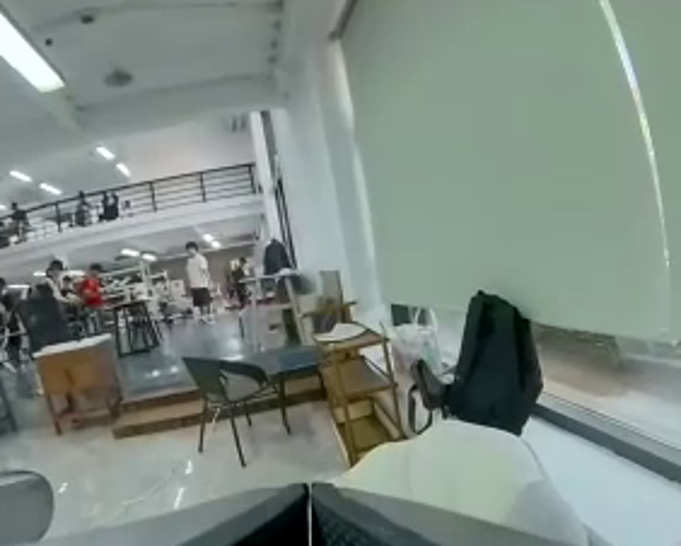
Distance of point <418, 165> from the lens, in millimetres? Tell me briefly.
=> From the viewpoint of this photo, point <418, 165> is 1617 millimetres away.
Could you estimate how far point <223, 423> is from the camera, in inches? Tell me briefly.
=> From where the picture was taken, point <223, 423> is about 97.4 inches away.
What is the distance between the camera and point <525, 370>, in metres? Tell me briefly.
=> From the lens, point <525, 370> is about 1.071 metres away.
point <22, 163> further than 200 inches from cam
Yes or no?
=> No
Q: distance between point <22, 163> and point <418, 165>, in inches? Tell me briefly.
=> A string stretched from point <22, 163> to point <418, 165> would measure 134.2 inches.
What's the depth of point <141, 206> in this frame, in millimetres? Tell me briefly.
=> The z-distance from the camera to point <141, 206> is 4077 millimetres.
